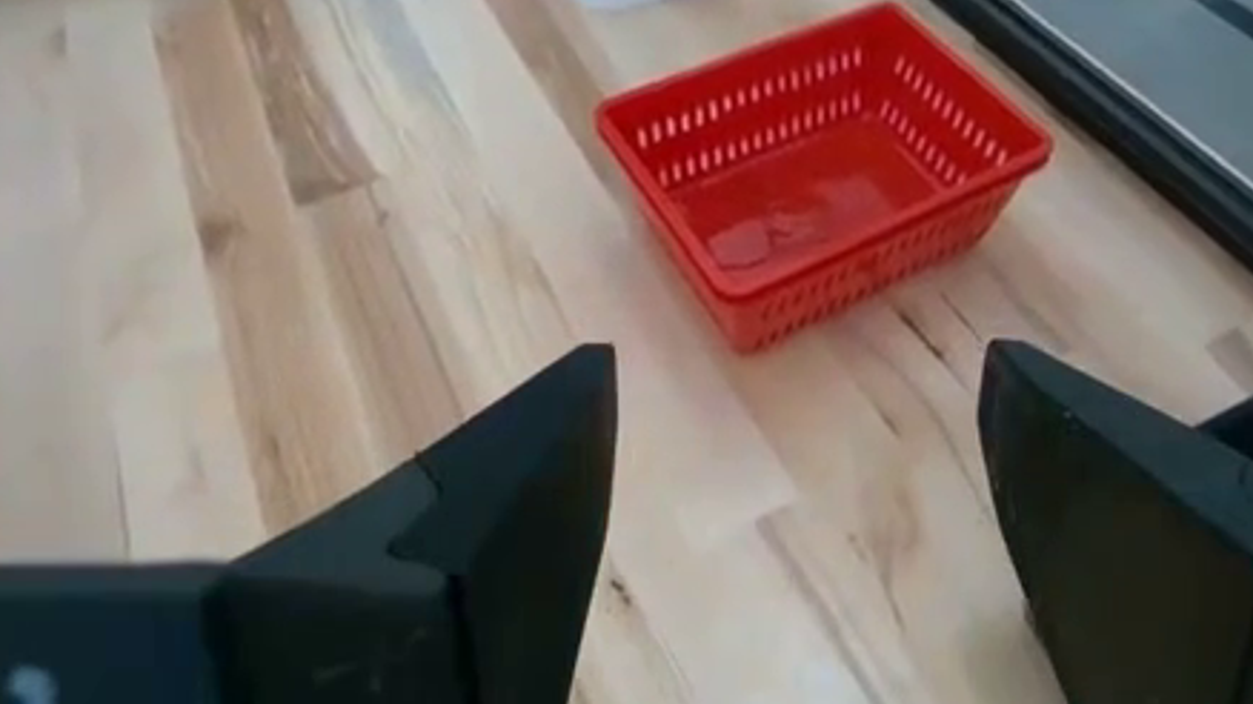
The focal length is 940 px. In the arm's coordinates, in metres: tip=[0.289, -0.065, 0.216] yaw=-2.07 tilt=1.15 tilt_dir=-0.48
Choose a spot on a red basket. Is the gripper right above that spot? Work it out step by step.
Red basket: at (831, 153)
Spot straight below the gripper: below the picture
Gap right in the picture ≈ 0.035 m
Gap up in the picture ≈ 0.278 m
Picture right, in the arm's axes = (cos(yaw), sin(yaw)) = (cos(-2.07), sin(-2.07)) = (-0.479, -0.878)
Picture up, in the arm's axes = (-sin(yaw), cos(yaw)) = (0.878, -0.479)
Move = gap right × picture right + gap up × picture up = 0.035 × (-0.479, -0.878) + 0.278 × (0.878, -0.479) = (0.227, -0.164) m
Target = tip + move = (0.289, -0.065) + (0.227, -0.164) = (0.516, -0.229) m
Distance to move = √(0.227² + (-0.164)²) = 0.280 m
Lined up (within 0.02 m)? 0.280 ≥ 0.02, so no
